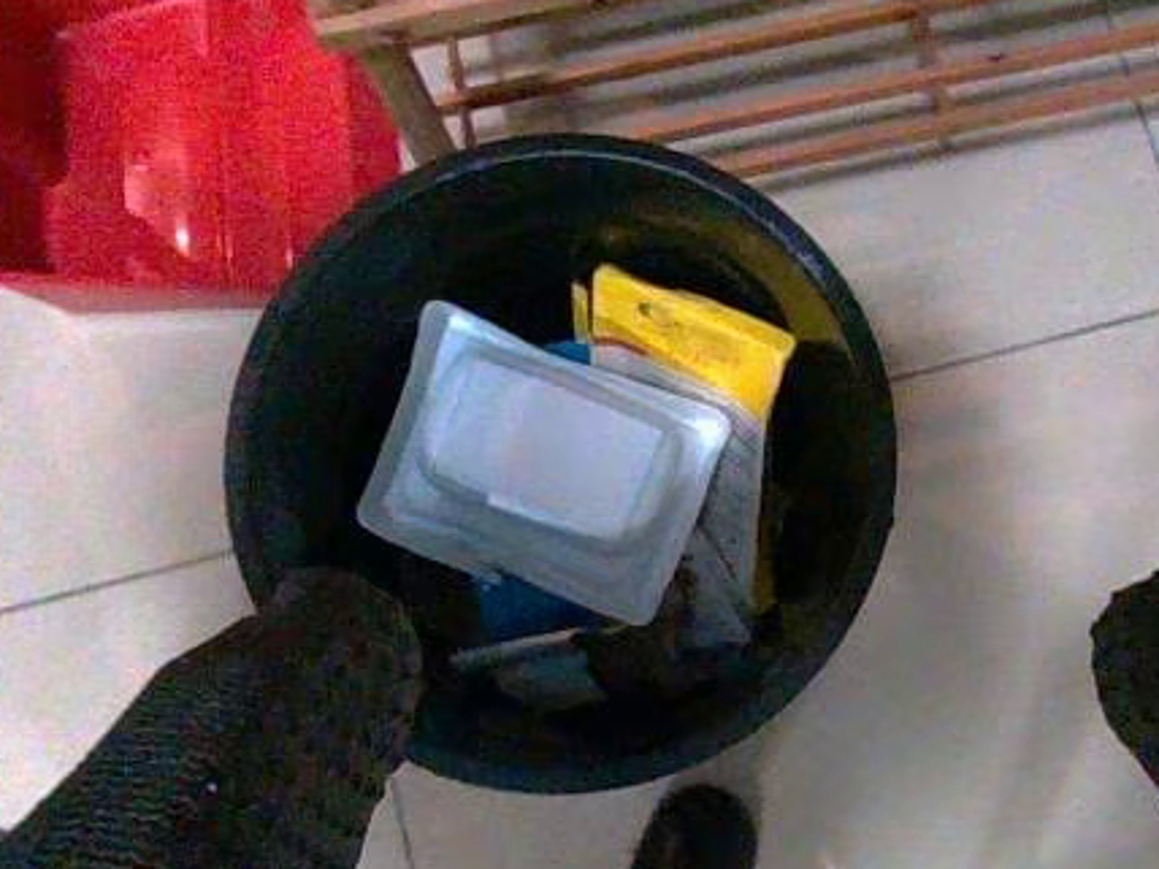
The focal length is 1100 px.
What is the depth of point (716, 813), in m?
0.637
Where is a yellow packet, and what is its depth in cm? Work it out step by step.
Location: (681, 342)
Edge pixels: (590, 289), (781, 380)
Size in pixels = sqrt((781 - 590)^2 + (380 - 289)^2) = 212 px
True size: about 10.5 cm
Depth = focal length * true size / size in pixels = 1100 * 10.5 / 212 = 54.5 cm
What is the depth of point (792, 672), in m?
0.432
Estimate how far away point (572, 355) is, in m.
0.562
